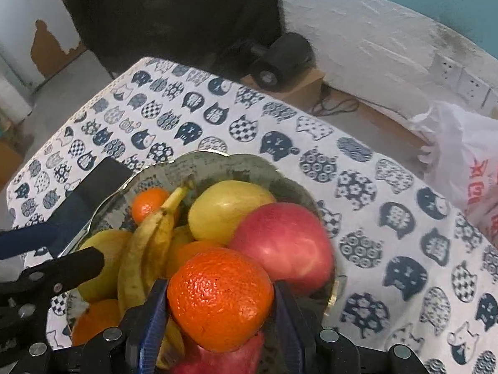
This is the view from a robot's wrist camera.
A gripper closing on the orange near (220,295) needs an opening of about 4.2 cm.
Between the cat-print cloth and the orange near (220,295), the one lying at greater depth is the cat-print cloth.
